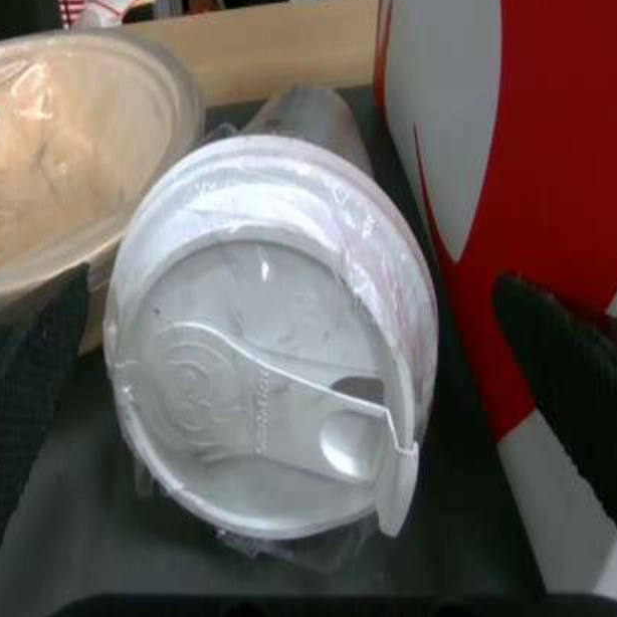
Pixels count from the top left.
The range from the camera to the lid is 109 millimeters.
From the image, the width of the lid is estimated at 80 millimeters.
